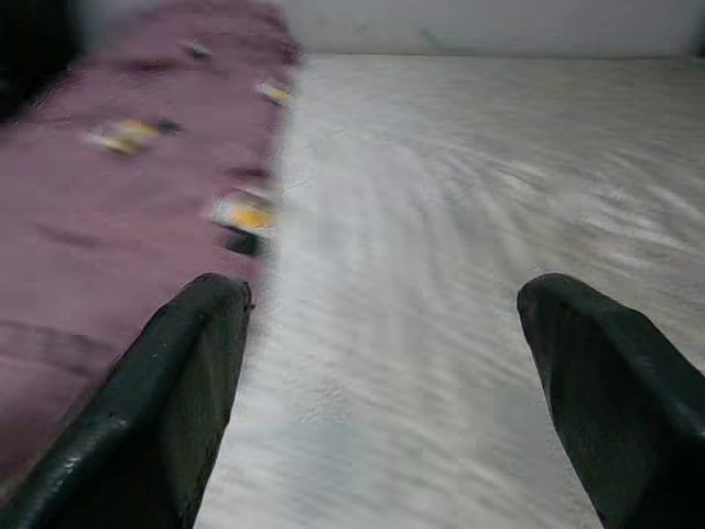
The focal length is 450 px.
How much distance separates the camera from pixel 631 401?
6.6 cm

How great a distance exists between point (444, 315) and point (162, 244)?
31.9 cm

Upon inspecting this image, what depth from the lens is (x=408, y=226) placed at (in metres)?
0.585

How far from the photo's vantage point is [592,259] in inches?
20.55

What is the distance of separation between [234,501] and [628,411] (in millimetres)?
292

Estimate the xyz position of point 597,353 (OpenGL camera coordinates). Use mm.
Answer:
(40, -15, -74)

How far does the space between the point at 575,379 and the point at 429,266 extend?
0.447 metres

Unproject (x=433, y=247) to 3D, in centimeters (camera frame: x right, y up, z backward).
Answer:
(9.9, 1.4, -55.3)

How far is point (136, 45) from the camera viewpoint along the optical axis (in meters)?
0.926

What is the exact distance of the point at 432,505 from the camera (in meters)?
0.300

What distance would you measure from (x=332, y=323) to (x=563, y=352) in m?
0.370

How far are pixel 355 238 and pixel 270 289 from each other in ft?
0.448

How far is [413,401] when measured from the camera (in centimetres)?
37.3

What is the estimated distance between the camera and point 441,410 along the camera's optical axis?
0.366m

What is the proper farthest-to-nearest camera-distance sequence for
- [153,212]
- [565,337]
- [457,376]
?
[153,212] > [457,376] > [565,337]

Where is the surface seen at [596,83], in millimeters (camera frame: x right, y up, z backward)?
(497, 359, -916)

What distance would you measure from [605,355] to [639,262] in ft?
1.738

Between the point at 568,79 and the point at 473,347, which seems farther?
the point at 568,79

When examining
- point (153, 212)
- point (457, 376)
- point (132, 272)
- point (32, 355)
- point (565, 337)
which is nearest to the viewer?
point (565, 337)

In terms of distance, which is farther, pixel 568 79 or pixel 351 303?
pixel 568 79

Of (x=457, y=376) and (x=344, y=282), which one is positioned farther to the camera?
(x=344, y=282)

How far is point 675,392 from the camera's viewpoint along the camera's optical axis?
0.060 metres

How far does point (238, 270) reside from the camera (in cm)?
47.7
